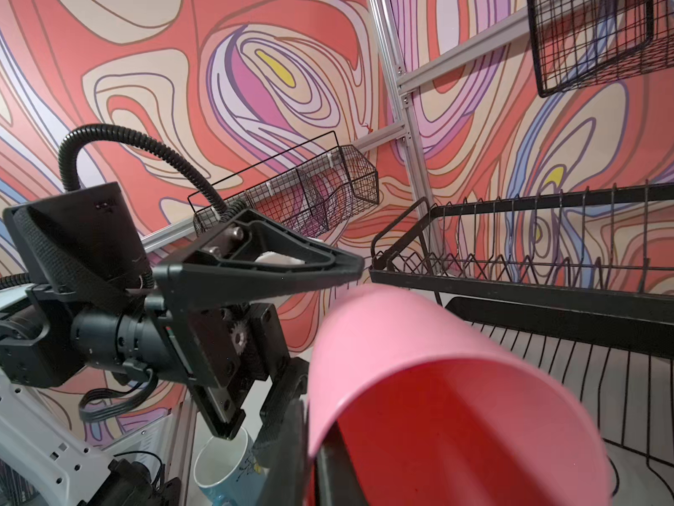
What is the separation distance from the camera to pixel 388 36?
2.152 ft

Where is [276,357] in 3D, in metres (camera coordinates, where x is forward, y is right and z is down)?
(0.199, -0.045, 0.070)

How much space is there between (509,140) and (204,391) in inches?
23.98

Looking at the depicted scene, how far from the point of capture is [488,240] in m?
0.68

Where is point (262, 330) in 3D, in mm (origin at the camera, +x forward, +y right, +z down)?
(183, -50, 48)

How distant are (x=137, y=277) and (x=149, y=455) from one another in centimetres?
59.0

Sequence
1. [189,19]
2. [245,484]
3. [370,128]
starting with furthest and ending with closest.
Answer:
[370,128] > [189,19] > [245,484]

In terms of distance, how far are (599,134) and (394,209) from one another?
1.340 feet

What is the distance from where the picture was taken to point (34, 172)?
1.536 ft

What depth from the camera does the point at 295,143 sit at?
64.5 centimetres

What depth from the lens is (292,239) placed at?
0.15 m

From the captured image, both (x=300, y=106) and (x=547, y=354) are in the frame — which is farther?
(x=300, y=106)

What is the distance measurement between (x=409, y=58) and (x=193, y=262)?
71.8 cm

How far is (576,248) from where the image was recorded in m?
0.52

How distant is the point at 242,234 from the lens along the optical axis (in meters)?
0.15

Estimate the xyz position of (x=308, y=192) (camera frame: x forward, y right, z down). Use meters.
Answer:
(0.662, -0.071, -0.133)

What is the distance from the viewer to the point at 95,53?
18.66 inches

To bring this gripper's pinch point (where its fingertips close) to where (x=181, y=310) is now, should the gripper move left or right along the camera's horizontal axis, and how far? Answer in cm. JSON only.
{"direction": "left", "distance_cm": 5.7}

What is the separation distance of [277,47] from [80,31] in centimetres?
36.3

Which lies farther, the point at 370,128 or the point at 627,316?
the point at 370,128

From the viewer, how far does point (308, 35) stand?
24.22 inches

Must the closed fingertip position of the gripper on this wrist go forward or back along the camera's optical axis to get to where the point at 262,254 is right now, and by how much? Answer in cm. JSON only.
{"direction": "forward", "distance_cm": 6.4}

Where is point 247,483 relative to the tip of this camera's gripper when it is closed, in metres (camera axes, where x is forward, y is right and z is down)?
(0.277, -0.110, 0.240)

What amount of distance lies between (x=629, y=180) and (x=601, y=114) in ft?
0.30

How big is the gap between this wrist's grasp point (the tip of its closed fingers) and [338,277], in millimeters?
51

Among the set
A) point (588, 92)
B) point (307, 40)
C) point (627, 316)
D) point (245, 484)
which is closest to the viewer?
point (627, 316)

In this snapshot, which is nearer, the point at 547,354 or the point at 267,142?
the point at 547,354
